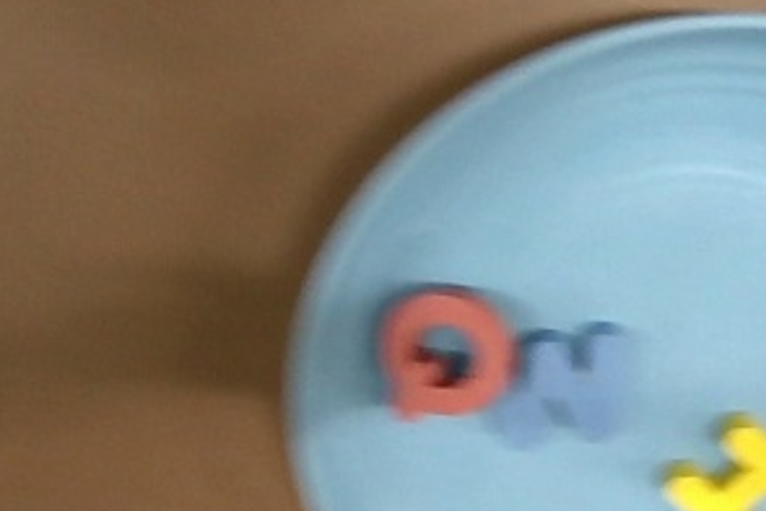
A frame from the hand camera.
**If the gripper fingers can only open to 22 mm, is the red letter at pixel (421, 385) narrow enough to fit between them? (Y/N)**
N.

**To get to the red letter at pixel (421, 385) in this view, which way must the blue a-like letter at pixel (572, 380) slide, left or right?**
Left.

